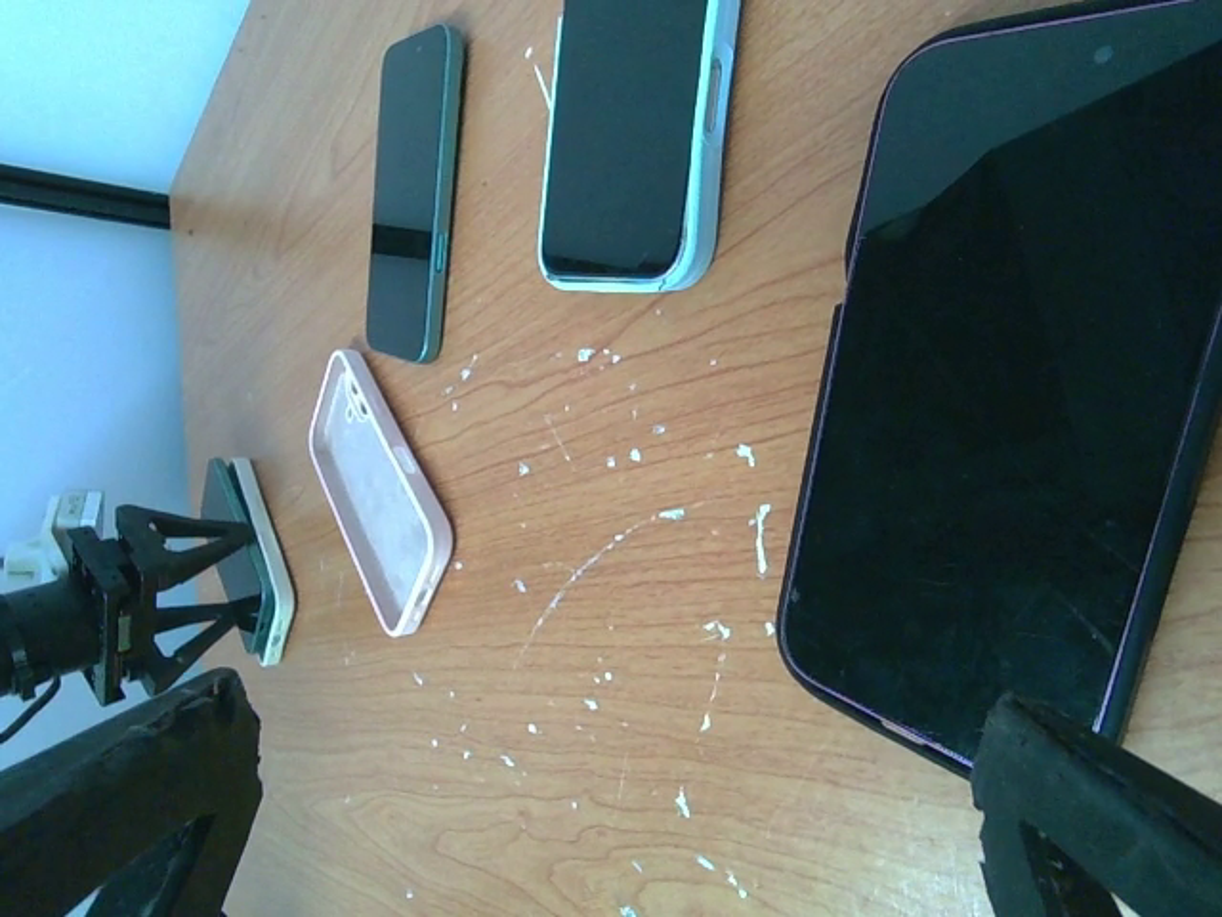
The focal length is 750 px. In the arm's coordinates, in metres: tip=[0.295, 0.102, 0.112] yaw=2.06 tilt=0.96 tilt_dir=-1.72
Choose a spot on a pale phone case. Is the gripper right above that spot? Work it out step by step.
Pale phone case: at (388, 511)
Going straight down, the gripper lands at: (954, 615)
Gap right in the image ≈ -0.288 m
Gap up in the image ≈ 0.014 m
Image right, in the arm's axes = (cos(yaw), sin(yaw)) = (cos(2.06), sin(2.06)) = (-0.470, 0.883)
Image up, in the arm's axes = (-sin(yaw), cos(yaw)) = (-0.883, -0.470)
Move = gap right · image right + gap up · image up = -0.288 · (-0.470, 0.883) + 0.014 · (-0.883, -0.470) = (0.123, -0.261) m
New position = tip + move = (0.295, 0.102) + (0.123, -0.261) = (0.418, -0.159) m
Distance to move = √(0.123² + (-0.261)²) = 0.289 m
Lined up (within 0.02 m)? 0.289 ≥ 0.02, so no
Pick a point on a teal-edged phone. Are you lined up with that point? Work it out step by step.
Teal-edged phone: at (422, 65)
Going straight down, the gripper lands at: (954, 615)
Gap right in the image ≈ -0.229 m
Gap up in the image ≈ 0.213 m
Image right, in the arm's axes = (cos(yaw), sin(yaw)) = (cos(2.06), sin(2.06)) = (-0.470, 0.883)
Image up, in the arm's axes = (-sin(yaw), cos(yaw)) = (-0.883, -0.470)
Move = gap right · image right + gap up · image up = -0.229 · (-0.470, 0.883) + 0.213 · (-0.883, -0.470) = (-0.080, -0.302) m
New position = tip + move = (0.295, 0.102) + (-0.080, -0.302) = (0.215, -0.200) m
Distance to move = √((-0.080)² + (-0.302)²) = 0.312 m
Lined up (within 0.02 m)? 0.312 ≥ 0.02, so no
